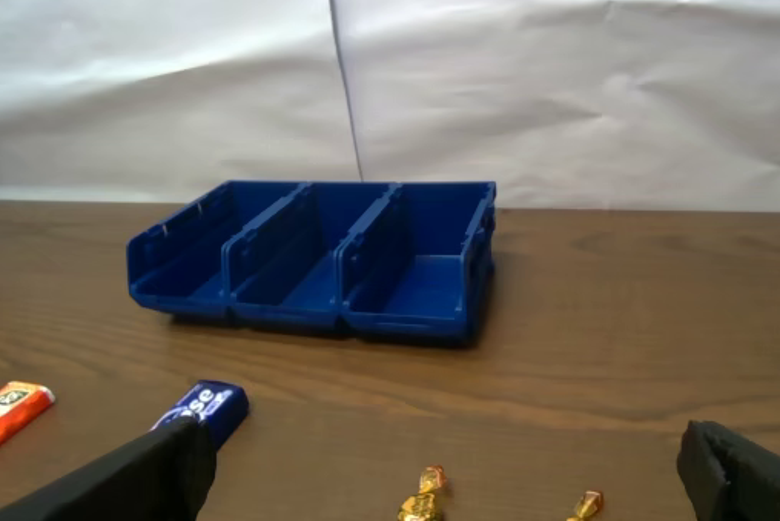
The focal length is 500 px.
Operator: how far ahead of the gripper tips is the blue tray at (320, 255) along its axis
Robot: around 387 mm
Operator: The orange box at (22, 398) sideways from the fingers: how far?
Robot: 310 mm to the left
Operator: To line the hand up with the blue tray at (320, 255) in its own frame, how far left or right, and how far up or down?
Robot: 144 mm to the left / 162 mm down
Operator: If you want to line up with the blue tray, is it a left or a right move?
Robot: left
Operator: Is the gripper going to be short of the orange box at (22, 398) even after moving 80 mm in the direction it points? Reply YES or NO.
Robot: YES
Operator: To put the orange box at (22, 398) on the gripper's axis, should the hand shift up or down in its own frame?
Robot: down
